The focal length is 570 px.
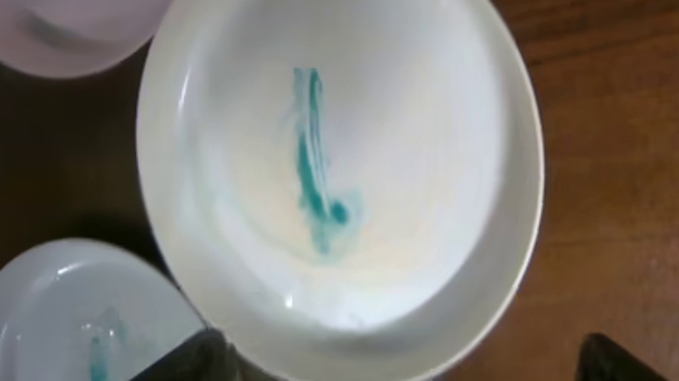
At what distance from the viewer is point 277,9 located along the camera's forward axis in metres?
0.237

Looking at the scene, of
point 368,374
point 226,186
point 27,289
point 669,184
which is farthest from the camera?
point 27,289

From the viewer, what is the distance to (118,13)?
0.285 metres

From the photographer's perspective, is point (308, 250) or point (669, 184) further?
point (308, 250)

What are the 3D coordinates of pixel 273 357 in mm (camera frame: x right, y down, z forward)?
(-27, 71, 254)

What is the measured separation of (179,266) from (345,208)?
87mm

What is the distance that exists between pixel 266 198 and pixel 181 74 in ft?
0.224

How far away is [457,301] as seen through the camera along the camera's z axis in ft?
0.710

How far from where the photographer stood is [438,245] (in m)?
0.223

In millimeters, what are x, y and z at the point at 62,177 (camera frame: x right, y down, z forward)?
(-149, -8, 324)

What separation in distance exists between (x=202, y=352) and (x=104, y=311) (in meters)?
0.253

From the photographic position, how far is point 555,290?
0.737ft

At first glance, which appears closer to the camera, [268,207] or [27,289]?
[268,207]

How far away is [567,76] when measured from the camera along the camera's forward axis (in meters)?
0.210

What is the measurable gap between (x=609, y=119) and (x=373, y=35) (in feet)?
0.318

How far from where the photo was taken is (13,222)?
344mm

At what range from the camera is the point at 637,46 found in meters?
0.199

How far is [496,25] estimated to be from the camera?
185 mm

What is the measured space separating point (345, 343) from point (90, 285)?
0.151 meters

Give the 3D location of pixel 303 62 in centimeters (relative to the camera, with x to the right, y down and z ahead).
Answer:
(-1.4, -5.4, 23.7)

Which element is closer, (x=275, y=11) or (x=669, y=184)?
(x=669, y=184)

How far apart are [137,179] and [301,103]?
0.365 ft

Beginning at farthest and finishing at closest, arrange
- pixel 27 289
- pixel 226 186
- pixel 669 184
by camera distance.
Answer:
pixel 27 289
pixel 226 186
pixel 669 184
